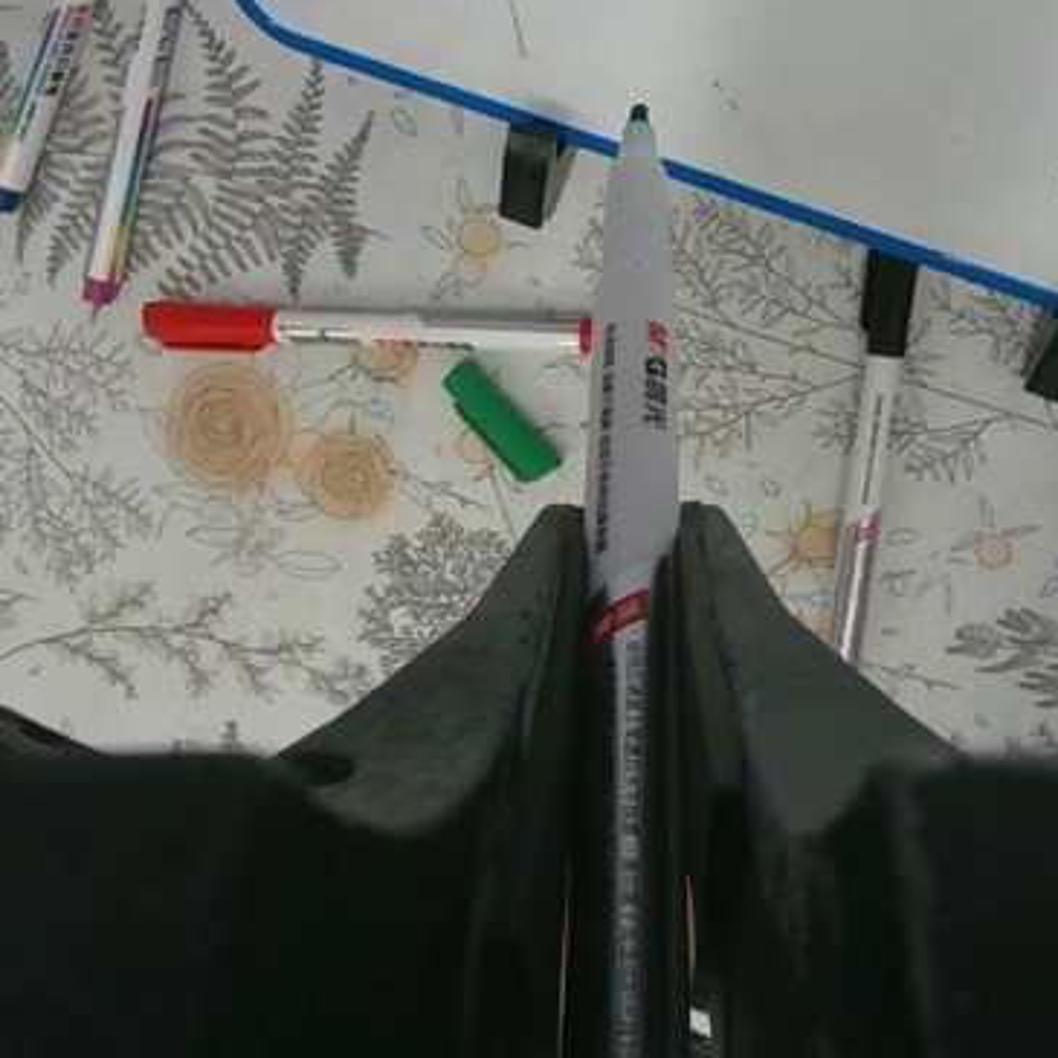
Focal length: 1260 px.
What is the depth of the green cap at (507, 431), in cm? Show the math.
Physical size ≈ 4.1 cm
Opposite edges: (452, 369), (544, 473)
Size in pixels = √((544 − 452)² + (473 − 369)²) = 139 px
Depth = focal length × physical size / size in pixels = 1260 × 4.1 / 139 = 37.2 cm
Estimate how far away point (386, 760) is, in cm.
7.6
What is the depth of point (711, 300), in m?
0.362
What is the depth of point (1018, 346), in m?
0.351
